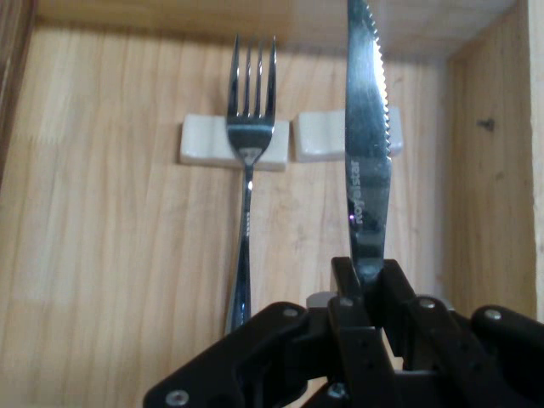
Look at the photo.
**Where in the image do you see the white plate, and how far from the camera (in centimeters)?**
not in this picture

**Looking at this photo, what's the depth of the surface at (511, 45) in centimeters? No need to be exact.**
about 32 centimetres

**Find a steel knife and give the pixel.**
(365, 144)

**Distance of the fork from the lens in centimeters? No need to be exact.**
about 35 centimetres

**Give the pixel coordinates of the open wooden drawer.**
(101, 220)

